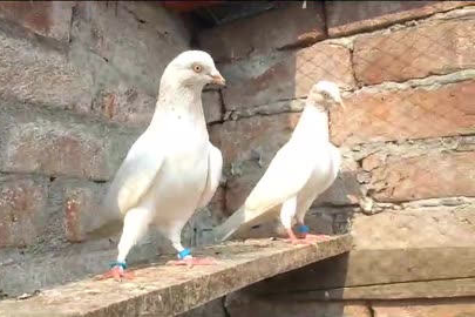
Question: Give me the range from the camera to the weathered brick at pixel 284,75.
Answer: approx. 5.3 ft

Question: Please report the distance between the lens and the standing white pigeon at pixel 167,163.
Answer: approx. 3.9 ft

